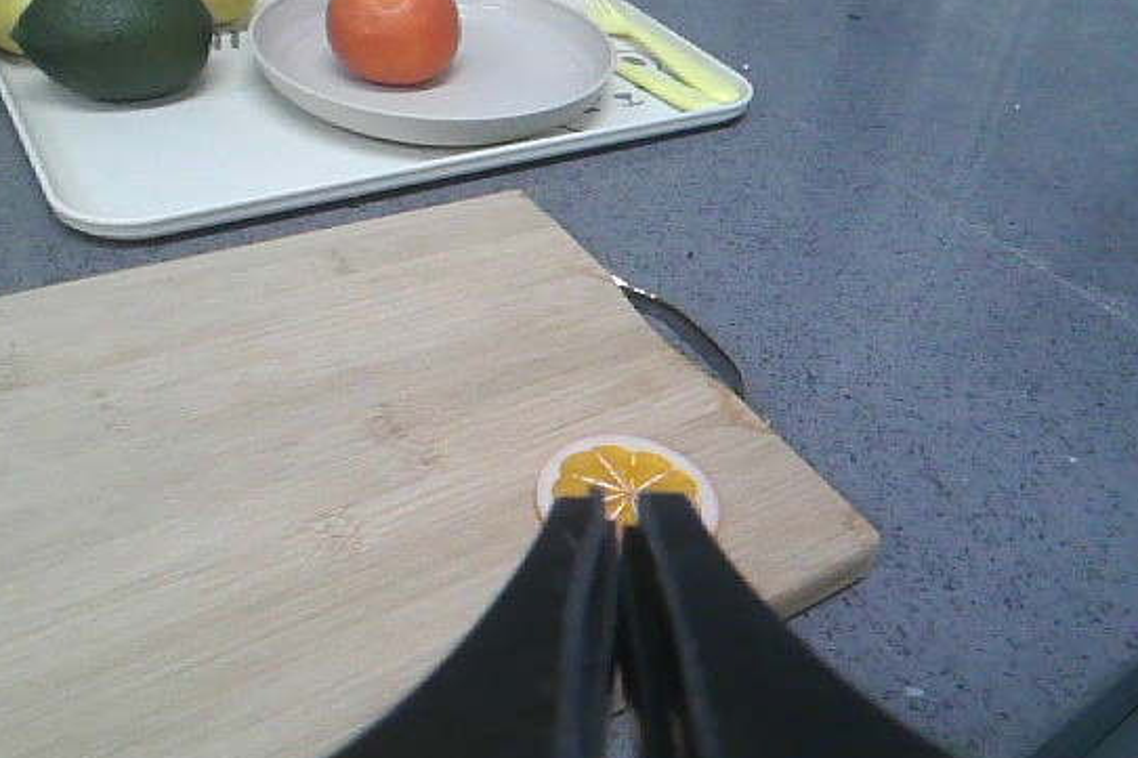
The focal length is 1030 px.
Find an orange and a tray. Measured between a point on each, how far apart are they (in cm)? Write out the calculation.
Orange: at (391, 17), depth ~ 53.5 cm
Tray: at (219, 154), depth ~ 49.8 cm
Offset across the image ~ 10.7 cm
Depth offset = 53.5 - 49.8 = 3.7 cm
Total distance = sqrt(offset across the image**2 + depth offset**2) = sqrt(10.7**2 + 3.7**2) = 11.3 cm
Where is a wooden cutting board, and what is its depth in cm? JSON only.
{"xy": [242, 469], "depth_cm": 32.2}
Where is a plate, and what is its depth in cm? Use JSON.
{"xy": [530, 66], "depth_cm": 62.6}
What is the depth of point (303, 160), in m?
0.503
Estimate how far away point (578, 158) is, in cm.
54.8
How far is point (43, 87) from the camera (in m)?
0.528
